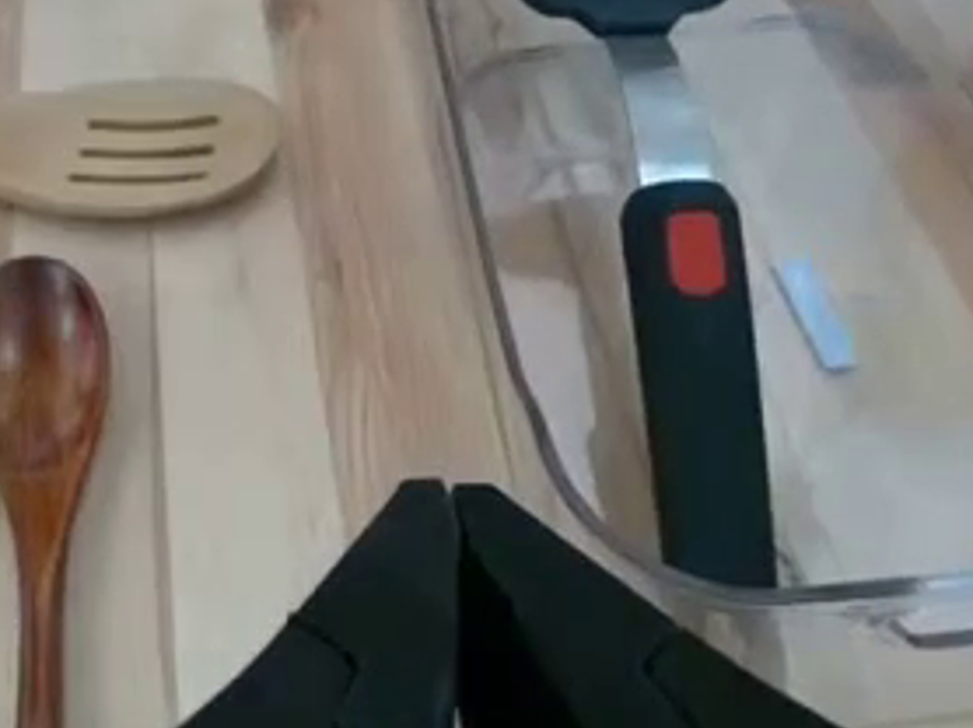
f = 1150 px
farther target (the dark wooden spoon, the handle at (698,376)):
the dark wooden spoon
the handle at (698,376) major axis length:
8.9 cm
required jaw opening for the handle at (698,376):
2.4 cm
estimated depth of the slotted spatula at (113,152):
36.4 cm
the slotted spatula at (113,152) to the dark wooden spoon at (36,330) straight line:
8.9 cm
